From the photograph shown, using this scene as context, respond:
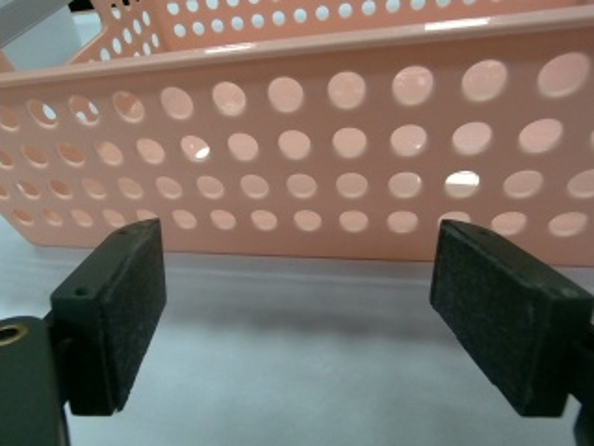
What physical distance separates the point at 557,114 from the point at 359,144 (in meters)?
0.044

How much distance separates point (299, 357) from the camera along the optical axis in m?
0.125

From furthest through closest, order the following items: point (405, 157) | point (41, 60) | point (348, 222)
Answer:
point (41, 60), point (348, 222), point (405, 157)

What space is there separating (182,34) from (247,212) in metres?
0.215

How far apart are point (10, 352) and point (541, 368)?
0.275ft

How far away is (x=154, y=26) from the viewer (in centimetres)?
28.0

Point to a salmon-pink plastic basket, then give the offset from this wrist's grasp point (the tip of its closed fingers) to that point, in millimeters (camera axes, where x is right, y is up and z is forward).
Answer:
(355, 140), offset (15, 28, -6)

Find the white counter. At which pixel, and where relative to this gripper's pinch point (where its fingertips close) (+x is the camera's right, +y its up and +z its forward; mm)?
(245, 370), offset (-16, -39, 11)

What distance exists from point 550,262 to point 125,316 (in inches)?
4.80

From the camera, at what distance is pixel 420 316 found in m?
0.130

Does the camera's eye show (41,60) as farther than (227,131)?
Yes

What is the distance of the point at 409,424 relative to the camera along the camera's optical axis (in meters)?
0.108

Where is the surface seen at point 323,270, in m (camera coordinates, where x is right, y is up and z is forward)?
(0.009, -0.017, 0.147)

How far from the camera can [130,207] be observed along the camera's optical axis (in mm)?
141

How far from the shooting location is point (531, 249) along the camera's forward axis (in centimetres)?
12.7

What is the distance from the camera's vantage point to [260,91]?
0.100 m

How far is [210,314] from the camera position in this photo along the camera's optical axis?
14.0cm

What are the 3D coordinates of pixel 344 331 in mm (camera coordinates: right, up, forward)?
(15, -34, 129)

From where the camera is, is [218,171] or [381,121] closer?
[381,121]
